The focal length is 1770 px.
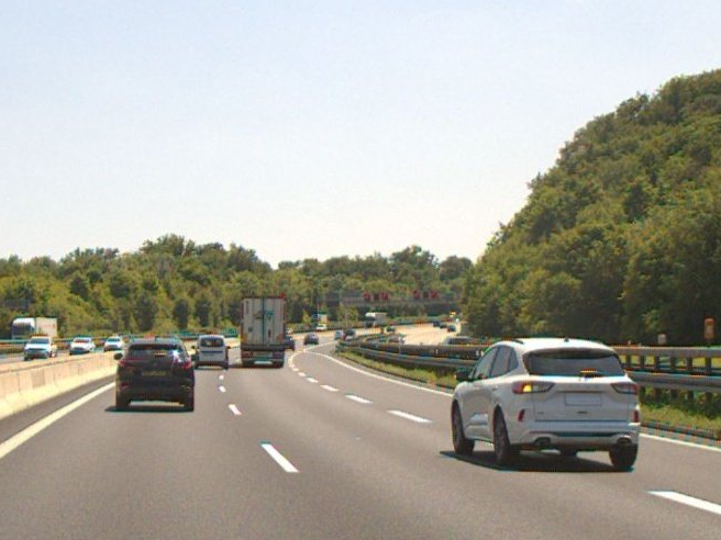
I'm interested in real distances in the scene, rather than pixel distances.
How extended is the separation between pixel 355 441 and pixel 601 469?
6.36 meters

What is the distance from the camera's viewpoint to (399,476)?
20674 millimetres

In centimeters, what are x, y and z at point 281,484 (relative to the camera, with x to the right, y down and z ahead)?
(-87, 225, 1945)

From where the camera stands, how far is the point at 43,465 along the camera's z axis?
21490mm

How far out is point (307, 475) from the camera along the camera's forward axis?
2061cm

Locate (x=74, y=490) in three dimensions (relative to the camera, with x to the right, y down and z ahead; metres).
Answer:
(-2.93, 2.16, 17.98)

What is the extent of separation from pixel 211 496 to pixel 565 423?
5.90 m

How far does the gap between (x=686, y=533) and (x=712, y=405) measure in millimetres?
22911

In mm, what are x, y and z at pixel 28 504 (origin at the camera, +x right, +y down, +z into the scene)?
(-3115, 2097, 16388)

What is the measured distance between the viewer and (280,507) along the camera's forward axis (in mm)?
16501

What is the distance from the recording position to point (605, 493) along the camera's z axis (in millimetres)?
19233

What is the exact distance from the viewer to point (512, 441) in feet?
77.4

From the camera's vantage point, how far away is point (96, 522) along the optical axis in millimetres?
14840

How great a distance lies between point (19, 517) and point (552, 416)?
8.88 m

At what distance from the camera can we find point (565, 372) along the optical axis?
73.3 ft

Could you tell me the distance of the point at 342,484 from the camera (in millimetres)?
19579

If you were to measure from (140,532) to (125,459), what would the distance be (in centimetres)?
876
